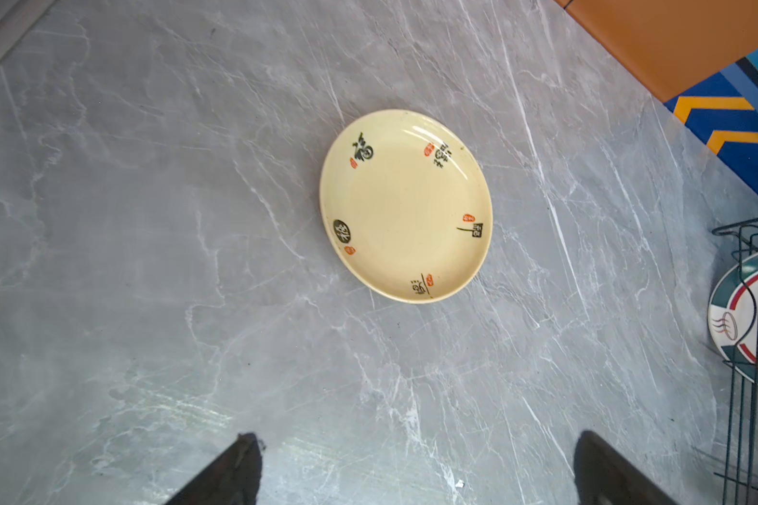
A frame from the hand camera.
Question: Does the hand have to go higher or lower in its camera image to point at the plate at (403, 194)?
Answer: up

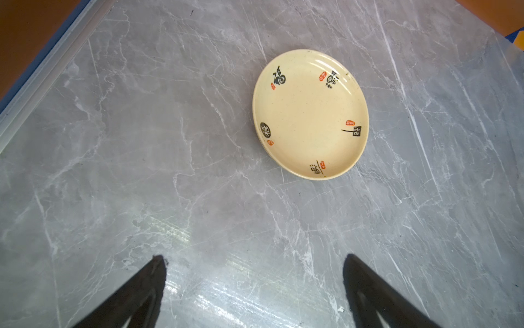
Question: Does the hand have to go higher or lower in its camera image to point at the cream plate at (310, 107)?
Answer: up

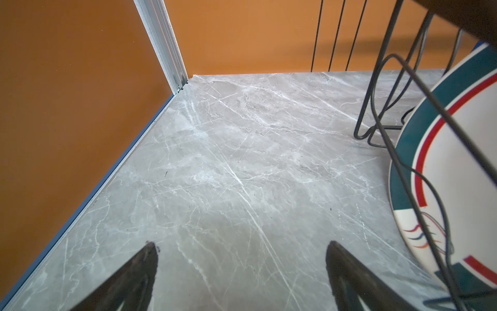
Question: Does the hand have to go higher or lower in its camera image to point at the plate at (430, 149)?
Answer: up

